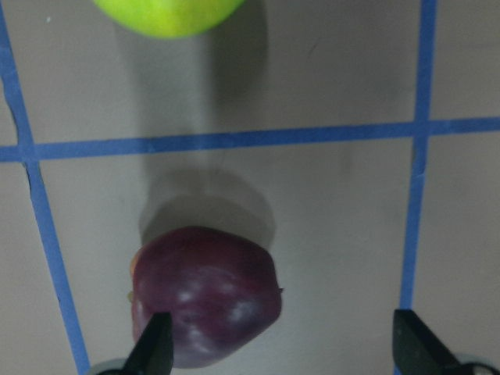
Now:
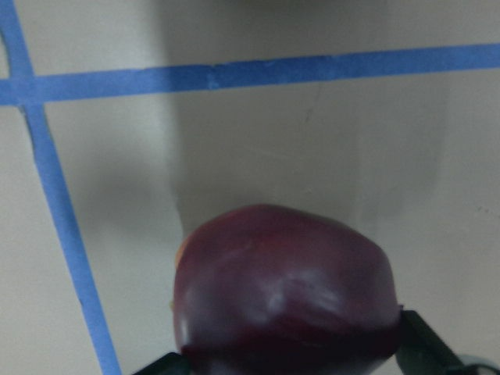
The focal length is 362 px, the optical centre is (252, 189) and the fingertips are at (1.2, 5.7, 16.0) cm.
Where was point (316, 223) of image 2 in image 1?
[226, 236]
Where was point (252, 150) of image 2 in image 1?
[180, 192]
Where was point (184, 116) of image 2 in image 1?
[132, 170]
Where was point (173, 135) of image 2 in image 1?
[125, 182]
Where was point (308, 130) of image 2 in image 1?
[218, 179]
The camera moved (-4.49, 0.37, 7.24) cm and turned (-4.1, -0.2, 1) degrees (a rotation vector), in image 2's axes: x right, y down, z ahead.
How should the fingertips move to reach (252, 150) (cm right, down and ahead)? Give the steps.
Same point in image 1: (180, 192)
Lens distortion: small
Corrected for the turn = (180, 192) rotated by (4.1, 0.2, -1) degrees = (181, 167)
Parallax in x = 181 − 252 = -71 px
Pixels from centre = 181 − 252 = -71 px
Depth = (focal length × move right − pixels from centre × move ahead) / parallax = (362 × (-4.49) − (-71) × 7.24) / (-71) = (-1625.38 − (-514.04)) / (-71) = -1111.34 / (-71) = 15.7 cm
Right of the camera = (x − centre x) × depth / focal length = (252 − 252) × 15.7 / 362 = 0.0 cm
Down from the camera = (y − centre y) × depth / focal length = (150 − 189) × 15.7 / 362 = -1.7 cm
From the fingertips = (right, down, depth) − fingertips = (0.0, -1.7, 15.7) − (1.2, 5.7, 16.0) = (-1.2, -7.4, -0.3) cm
Between the fingers? no
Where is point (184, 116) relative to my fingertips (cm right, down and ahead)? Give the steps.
Same point in image 1: (132, 170)
Lens distortion: small
Corrected for the turn = (132, 170) rotated by (4.1, 0.2, -1) degrees = (132, 146)
Parallax in x = 132 − 184 = -52 px
Pixels from centre = 132 − 252 = -120 px
Depth = (focal length × move right − pixels from centre × move ahead) / parallax = (362 × (-4.49) − (-120) × 7.24) / (-52) = (-1625.38 − (-868.8)) / (-52) = -756.58 / (-52) = 14.5 cm
Right of the camera = (x − centre x) × depth / focal length = (184 − 252) × 14.5 / 362 = -2.7 cm
Down from the camera = (y − centre y) × depth / focal length = (116 − 189) × 14.5 / 362 = -2.9 cm
From the fingertips = (right, down, depth) − fingertips = (-2.7, -2.9, 14.5) − (1.2, 5.7, 16.0) = (-3.9, -8.6, -1.5) cm
Between the fingers? no
